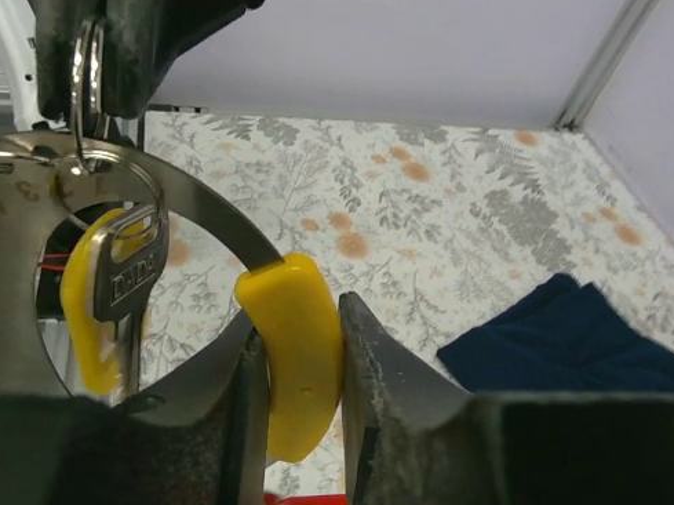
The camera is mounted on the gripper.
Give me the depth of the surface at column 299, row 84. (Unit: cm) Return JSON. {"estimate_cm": 80.0}
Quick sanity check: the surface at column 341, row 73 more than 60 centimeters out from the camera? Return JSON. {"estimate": true}
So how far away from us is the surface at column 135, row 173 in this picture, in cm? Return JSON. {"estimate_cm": 8.9}
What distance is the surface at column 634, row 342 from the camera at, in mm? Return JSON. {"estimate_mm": 566}
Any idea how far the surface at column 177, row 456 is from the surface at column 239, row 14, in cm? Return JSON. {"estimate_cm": 11.6}
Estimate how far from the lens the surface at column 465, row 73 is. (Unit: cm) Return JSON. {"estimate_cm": 85.1}
